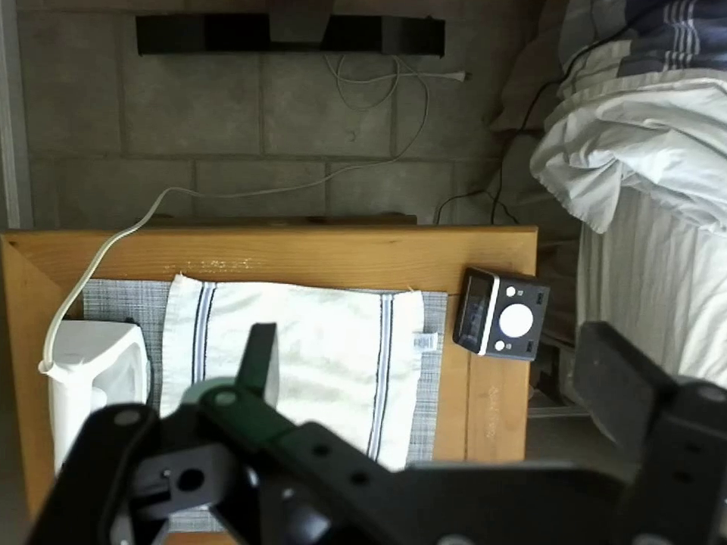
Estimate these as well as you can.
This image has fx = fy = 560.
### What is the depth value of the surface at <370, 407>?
712 mm.

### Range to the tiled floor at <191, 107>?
1281 mm.

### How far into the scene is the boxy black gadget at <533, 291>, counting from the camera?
659 mm.

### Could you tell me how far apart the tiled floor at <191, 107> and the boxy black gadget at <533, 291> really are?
957 mm.

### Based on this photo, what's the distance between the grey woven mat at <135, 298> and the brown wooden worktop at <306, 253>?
212 mm.

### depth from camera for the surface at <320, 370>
693 mm.

